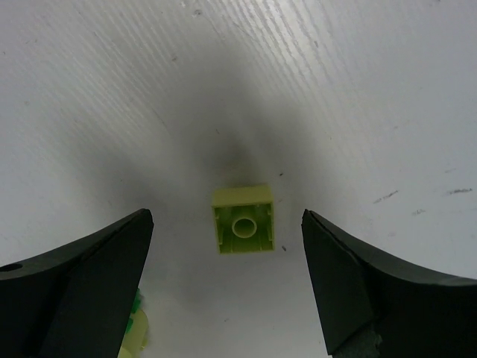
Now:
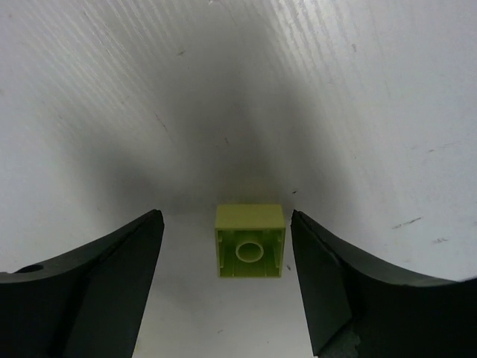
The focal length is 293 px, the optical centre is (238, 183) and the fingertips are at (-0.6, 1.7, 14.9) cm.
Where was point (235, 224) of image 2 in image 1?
[230, 201]
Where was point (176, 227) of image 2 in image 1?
[177, 215]
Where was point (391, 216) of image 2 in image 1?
[371, 191]
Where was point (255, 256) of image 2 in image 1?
[249, 232]
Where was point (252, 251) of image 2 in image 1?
[246, 227]
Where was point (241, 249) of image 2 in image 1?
[236, 225]
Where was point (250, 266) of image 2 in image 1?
[246, 241]
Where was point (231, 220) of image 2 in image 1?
[226, 198]
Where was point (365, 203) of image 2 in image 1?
[346, 180]
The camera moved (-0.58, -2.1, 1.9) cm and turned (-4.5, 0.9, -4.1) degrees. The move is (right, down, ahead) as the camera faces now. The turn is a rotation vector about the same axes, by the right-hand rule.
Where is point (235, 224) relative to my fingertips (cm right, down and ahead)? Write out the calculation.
Same point in image 1: (230, 201)
Lens distortion: small
Corrected for the turn = (230, 201) rotated by (4.5, -0.9, 4.1) degrees = (225, 177)
Parallax in y = 177 - 224 = -47 px
Pixels from centre = 177 - 183 = -6 px
Depth = (focal length * move down - pixels from centre * move ahead) / parallax = (293 * (-2.1) - (-6) * 1.9) / (-47) = (-615.3 - (-11.4)) / (-47) = -603.9 / (-47) = 12.8 cm
Right of the camera = (x - centre x) * depth / focal length = (235 - 238) * 12.8 / 293 = -0.1 cm
Down from the camera = (y - centre y) * depth / focal length = (224 - 183) * 12.8 / 293 = 1.8 cm
From the fingertips = (right, down, depth) - fingertips = (-0.1, 1.8, 12.8) - (-0.6, 1.7, 14.9) = (0.5, 0.1, -2.1) cm
Would closing now pinch that exact spot? maybe
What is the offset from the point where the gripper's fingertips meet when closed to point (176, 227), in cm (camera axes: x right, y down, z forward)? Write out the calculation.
Same point in image 1: (177, 215)
Lens distortion: small
Corrected for the turn = (177, 215) rotated by (4.5, -0.9, 4.1) degrees = (171, 187)
Parallax in y = 187 - 227 = -40 px
Pixels from centre = 187 - 183 = 4 px
Depth = (focal length * move down - pixels from centre * move ahead) / parallax = (293 * (-2.1) - 4 * 1.9) / (-40) = (-615.3 - 7.6) / (-40) = -622.9 / (-40) = 15.6 cm
Right of the camera = (x - centre x) * depth / focal length = (176 - 238) * 15.6 / 293 = -3.3 cm
Down from the camera = (y - centre y) * depth / focal length = (227 - 183) * 15.6 / 293 = 2.3 cm
From the fingertips = (right, down, depth) - fingertips = (-3.3, 2.3, 15.6) - (-0.6, 1.7, 14.9) = (-2.7, 0.6, 0.7) cm
Would closing now pinch that exact spot? maybe
